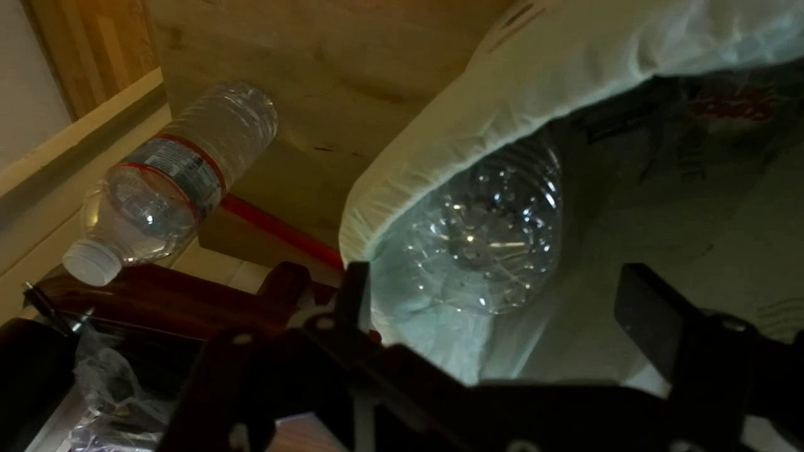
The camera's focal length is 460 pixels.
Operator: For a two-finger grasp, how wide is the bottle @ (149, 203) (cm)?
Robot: 6.2 centimeters or so.
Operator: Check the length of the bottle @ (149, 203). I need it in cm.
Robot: Probably 19.5 centimeters.
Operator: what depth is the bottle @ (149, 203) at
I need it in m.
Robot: About 0.285 meters.
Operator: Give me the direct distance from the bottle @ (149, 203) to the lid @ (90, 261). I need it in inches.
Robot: The distance is about 1.8 inches.
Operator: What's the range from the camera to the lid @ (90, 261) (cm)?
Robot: 26.4 centimeters, roughly.
